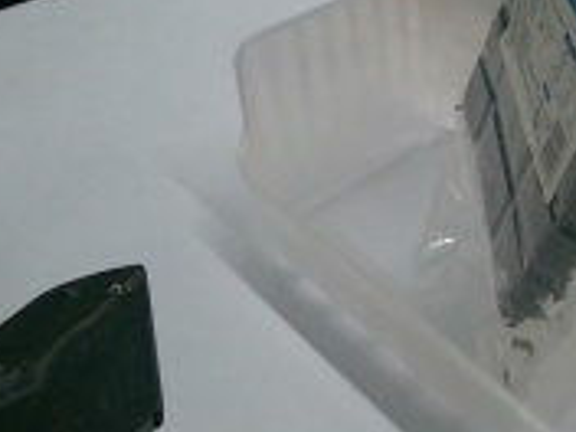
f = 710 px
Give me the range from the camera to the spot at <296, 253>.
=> 12.1 inches
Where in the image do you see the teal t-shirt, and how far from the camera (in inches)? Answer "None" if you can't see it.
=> None
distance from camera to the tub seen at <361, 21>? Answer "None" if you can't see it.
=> 12.6 inches
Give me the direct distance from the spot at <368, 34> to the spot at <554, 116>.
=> 4.9 inches
